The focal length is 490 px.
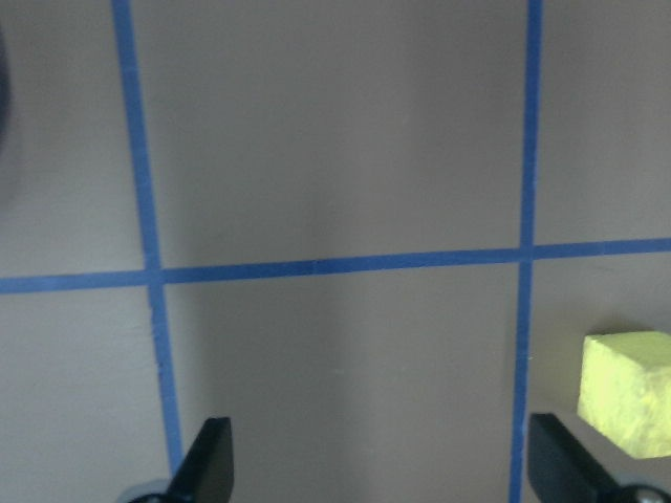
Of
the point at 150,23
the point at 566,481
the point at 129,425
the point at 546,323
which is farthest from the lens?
the point at 546,323

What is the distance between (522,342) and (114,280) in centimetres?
27.2

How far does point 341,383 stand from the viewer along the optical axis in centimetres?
32.8

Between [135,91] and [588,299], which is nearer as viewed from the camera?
[135,91]

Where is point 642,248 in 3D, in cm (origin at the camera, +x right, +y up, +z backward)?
(21.0, 0.0, -33.7)

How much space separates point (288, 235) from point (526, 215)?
0.516 ft

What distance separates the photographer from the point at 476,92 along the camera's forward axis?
11.86 inches

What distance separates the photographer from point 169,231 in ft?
0.961

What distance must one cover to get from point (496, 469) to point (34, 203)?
358 millimetres

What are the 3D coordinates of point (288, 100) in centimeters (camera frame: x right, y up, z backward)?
(-3.1, 8.8, -28.7)

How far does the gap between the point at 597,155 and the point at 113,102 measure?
30.2cm

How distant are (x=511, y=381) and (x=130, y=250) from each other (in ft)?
0.886

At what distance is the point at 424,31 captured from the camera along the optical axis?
0.951ft

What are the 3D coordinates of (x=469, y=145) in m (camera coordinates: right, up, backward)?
(0.081, 0.066, -0.307)

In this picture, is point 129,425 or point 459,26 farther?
point 129,425

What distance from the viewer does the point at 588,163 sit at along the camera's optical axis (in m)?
0.320

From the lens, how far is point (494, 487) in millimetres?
361

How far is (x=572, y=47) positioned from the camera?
0.997 ft

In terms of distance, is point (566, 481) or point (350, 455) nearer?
point (566, 481)

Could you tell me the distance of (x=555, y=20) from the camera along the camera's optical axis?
299 mm

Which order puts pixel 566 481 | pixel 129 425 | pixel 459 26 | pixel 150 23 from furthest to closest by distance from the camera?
pixel 129 425 → pixel 459 26 → pixel 150 23 → pixel 566 481

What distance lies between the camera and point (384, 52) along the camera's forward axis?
11.39 inches

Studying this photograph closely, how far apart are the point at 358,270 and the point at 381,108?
10.2 centimetres
